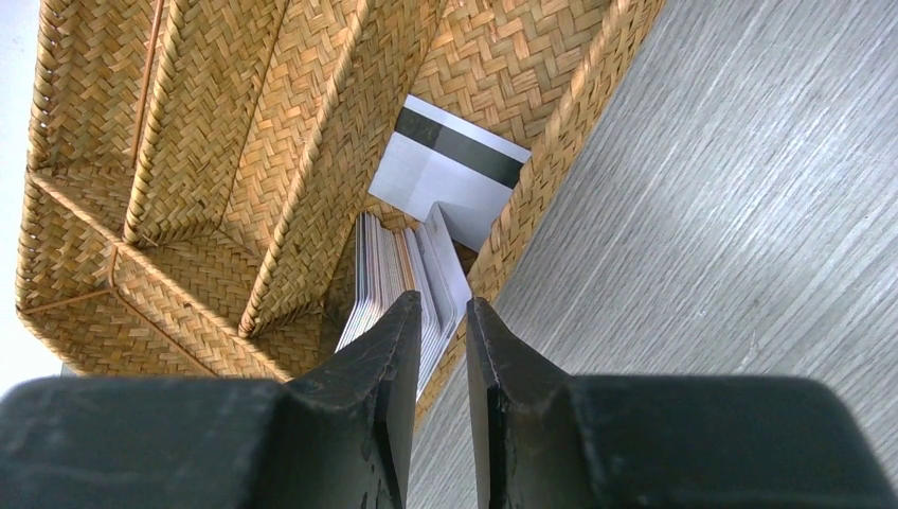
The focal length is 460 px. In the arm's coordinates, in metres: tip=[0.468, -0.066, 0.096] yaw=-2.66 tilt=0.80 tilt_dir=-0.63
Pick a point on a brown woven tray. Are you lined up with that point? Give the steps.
Brown woven tray: pixel (216, 106)
Going straight down, the gripper lands at: (458, 298)
Gap right in the image ≈ -0.148 m
Gap up in the image ≈ 0.076 m
Image right, in the arm's axes = (cos(yaw), sin(yaw)) = (cos(-2.66), sin(-2.66)) = (-0.886, -0.463)
Image up, in the arm's axes = (-sin(yaw), cos(yaw)) = (0.463, -0.886)
Move = gap right * image right + gap up * image up = -0.148 * (-0.886, -0.463) + 0.076 * (0.463, -0.886) = (0.166, 0.001) m
Target = tip + move = (0.468, -0.066) + (0.166, 0.001) = (0.634, -0.065) m
Distance to move = sqrt(0.166^2 + 0.001^2) = 0.166 m
Lined up (within 0.02 m)? 0.166 >= 0.02, so no
